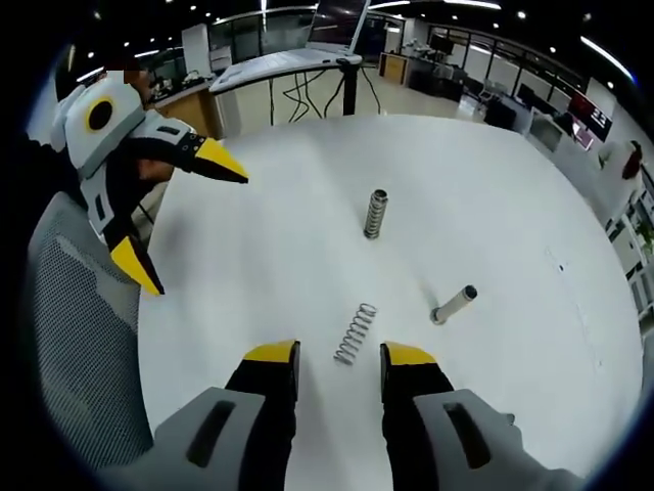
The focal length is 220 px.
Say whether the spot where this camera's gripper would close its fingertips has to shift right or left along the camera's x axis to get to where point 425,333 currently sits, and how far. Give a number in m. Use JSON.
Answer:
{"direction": "right", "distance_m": 0.075}

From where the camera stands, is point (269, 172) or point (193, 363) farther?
point (269, 172)

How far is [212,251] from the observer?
21.3 centimetres

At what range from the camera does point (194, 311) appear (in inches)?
6.78

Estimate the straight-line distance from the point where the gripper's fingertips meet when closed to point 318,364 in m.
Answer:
0.044

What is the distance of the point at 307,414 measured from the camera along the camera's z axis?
0.129 metres

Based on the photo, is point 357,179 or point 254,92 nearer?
point 357,179

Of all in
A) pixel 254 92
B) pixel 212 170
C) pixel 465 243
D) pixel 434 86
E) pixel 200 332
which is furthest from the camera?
pixel 434 86

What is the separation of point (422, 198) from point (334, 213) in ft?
0.397

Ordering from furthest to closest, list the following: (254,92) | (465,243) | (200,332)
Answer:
(254,92)
(465,243)
(200,332)

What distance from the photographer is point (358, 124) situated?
39.9 cm

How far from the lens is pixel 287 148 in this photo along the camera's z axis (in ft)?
1.093

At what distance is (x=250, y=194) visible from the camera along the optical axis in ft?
0.866

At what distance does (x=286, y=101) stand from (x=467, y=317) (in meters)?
3.087

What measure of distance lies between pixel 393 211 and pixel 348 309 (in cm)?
13.3

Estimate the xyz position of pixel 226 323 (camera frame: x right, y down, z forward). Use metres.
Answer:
(-0.098, 0.066, 0.169)

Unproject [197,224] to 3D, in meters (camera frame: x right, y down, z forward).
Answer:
(-0.176, -0.033, 0.235)

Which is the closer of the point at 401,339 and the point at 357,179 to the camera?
the point at 401,339

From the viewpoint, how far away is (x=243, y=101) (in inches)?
100.58

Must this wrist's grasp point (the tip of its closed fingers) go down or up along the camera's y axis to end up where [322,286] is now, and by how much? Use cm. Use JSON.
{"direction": "up", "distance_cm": 2.8}

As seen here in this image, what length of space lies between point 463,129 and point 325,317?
1.960 feet

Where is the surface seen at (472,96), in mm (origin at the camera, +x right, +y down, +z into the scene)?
(3326, -3724, 3461)

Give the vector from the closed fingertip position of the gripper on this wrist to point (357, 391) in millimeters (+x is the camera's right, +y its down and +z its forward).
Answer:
(13, 48, 16)

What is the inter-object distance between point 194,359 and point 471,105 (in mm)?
5798

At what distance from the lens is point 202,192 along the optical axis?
27.0 cm

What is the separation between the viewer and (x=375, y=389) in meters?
0.142

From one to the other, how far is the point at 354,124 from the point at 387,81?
5.185 meters
